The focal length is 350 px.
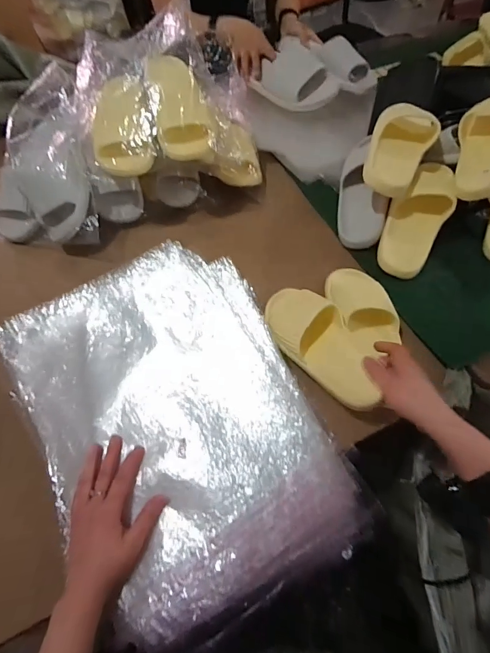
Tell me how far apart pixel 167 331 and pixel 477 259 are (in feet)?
1.90

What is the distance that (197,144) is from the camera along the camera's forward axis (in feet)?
2.02

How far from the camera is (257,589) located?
1.407 ft

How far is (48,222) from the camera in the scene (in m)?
0.64

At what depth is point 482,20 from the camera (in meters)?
0.90

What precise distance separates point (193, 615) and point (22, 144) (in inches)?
30.55

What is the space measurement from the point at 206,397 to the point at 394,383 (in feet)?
0.84

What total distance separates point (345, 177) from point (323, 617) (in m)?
0.75

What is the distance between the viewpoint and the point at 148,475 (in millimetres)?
475

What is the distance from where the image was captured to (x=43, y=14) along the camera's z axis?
6.278ft

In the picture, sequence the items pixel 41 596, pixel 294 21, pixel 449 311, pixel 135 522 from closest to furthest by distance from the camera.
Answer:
pixel 135 522 → pixel 41 596 → pixel 449 311 → pixel 294 21

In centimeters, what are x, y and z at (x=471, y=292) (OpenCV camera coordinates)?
(40.3, -6.1, 61.8)

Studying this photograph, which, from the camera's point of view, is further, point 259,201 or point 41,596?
point 259,201

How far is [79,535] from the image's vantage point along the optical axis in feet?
1.42

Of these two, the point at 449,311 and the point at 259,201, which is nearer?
the point at 449,311

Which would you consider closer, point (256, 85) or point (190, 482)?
point (190, 482)

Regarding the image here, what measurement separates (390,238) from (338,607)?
23.38 inches

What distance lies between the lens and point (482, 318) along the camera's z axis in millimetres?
594

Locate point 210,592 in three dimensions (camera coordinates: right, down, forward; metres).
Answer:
(-0.039, 0.305, 0.416)

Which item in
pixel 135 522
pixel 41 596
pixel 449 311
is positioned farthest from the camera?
pixel 449 311

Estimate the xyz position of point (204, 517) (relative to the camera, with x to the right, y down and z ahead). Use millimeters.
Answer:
(-50, 236, 445)

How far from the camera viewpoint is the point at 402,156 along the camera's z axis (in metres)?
0.64

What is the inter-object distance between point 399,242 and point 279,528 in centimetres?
49.8
